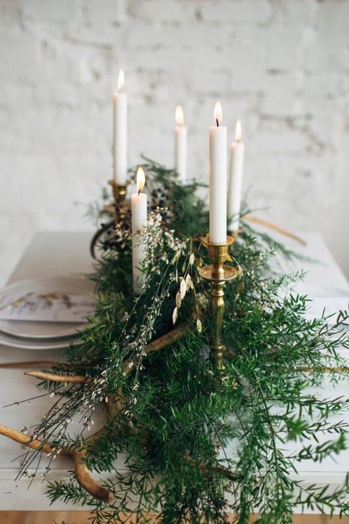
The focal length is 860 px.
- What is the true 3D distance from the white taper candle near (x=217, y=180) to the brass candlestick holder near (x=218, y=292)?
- 0.16 meters
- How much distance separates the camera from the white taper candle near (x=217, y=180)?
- 1.17 meters
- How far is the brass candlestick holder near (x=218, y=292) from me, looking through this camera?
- 1.20 meters
